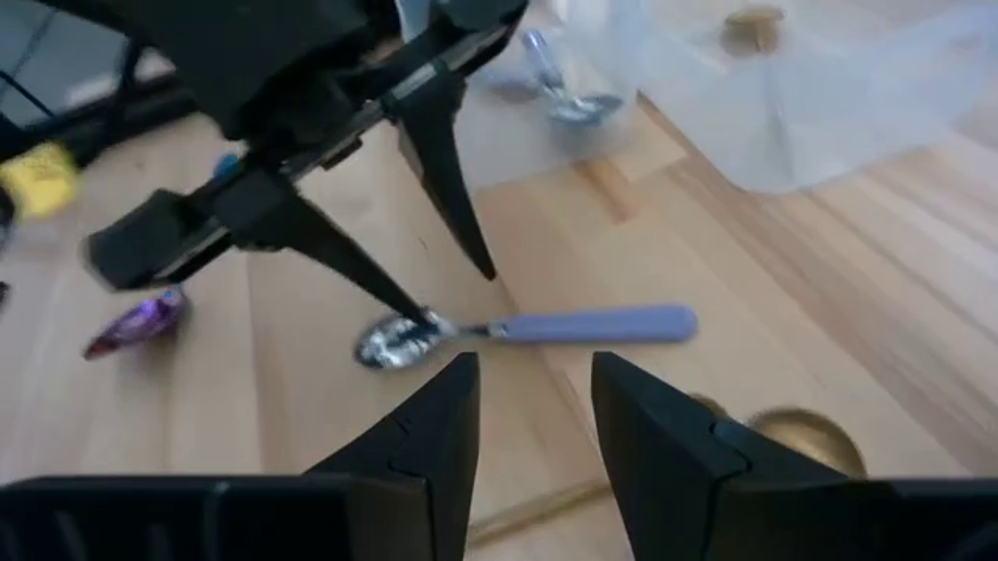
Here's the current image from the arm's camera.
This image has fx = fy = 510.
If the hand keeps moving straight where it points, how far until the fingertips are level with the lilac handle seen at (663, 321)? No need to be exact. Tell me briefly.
Roughly 5 inches ahead of the tips.

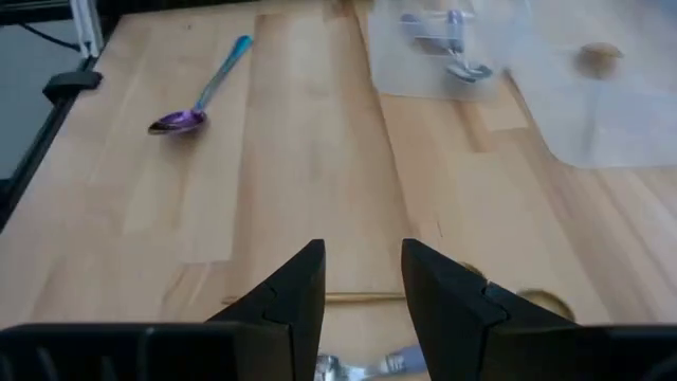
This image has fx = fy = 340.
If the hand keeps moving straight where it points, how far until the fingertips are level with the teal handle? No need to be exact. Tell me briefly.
Roughly 15 inches ahead of the tips.

